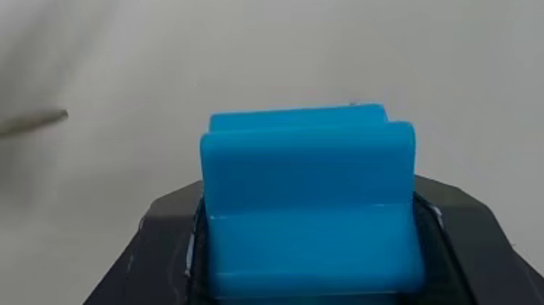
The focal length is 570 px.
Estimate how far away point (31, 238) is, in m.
0.168
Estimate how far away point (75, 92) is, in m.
0.210
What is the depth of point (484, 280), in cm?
6.5
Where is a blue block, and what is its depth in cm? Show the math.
Pixel: (307, 186)
Endpoints: (209, 217), (410, 205)
Size in pixels = √((410 - 209)² + (217 - 205)²) = 201 px
Physical size ≈ 2.8 cm
Distance from the camera = focal length × physical size / size in pixels = 570 × 2.8 / 201 = 7.9 cm
